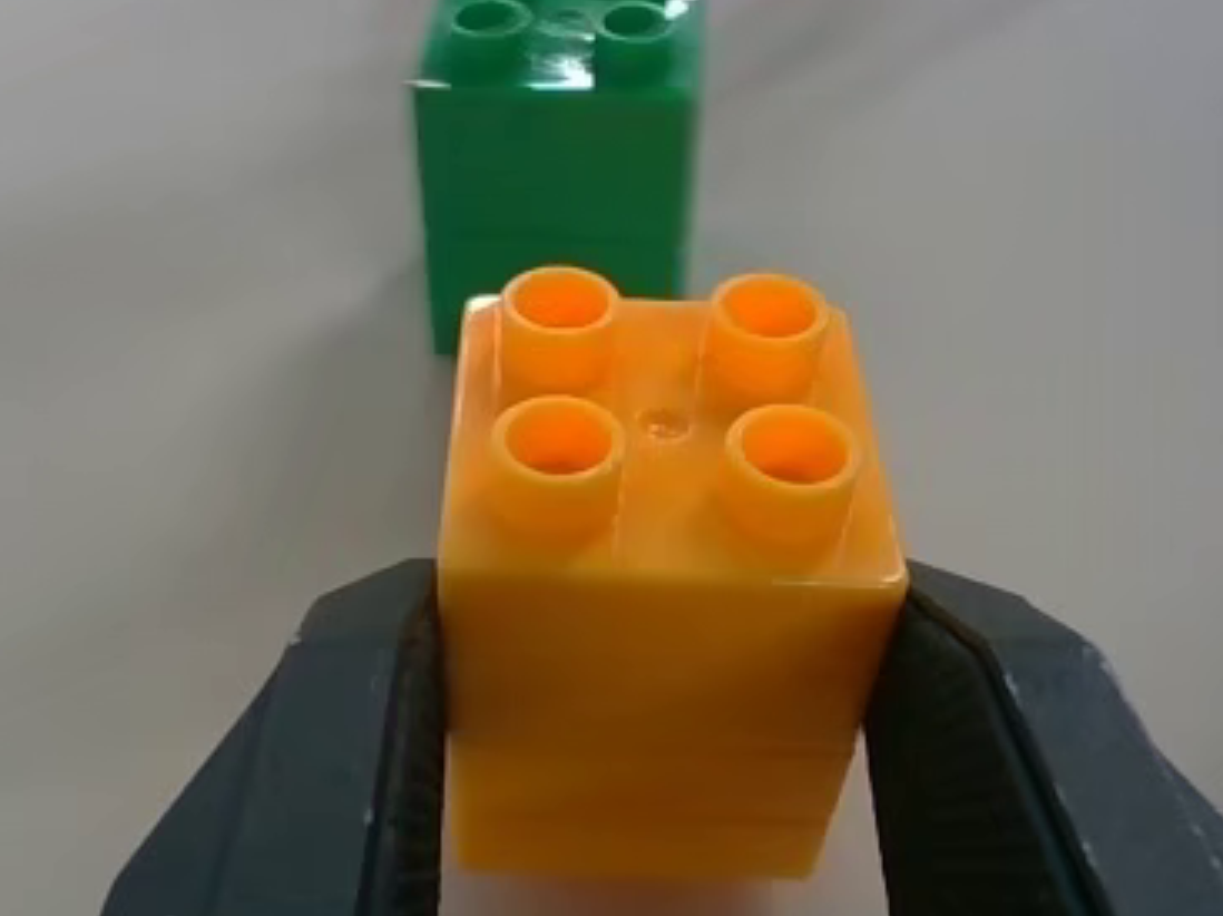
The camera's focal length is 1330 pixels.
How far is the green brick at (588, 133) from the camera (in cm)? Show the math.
Physical span ≈ 3.1 cm
Edge pixels: (416, 133), (693, 133)
Apparent span = 693 − 416 = 277 px
Depth = focal length × physical span / apparent span = 1330 × 3.1 / 277 = 14.9 cm
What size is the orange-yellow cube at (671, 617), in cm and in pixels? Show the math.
Physical span ≈ 4.6 cm
Edge pixels: (666, 873), (679, 301)
Apparent span = √((679 − 666)² + (873 − 301)²) = 572 px
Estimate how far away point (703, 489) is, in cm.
9.3
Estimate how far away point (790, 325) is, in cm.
10.2
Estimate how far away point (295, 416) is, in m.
0.160
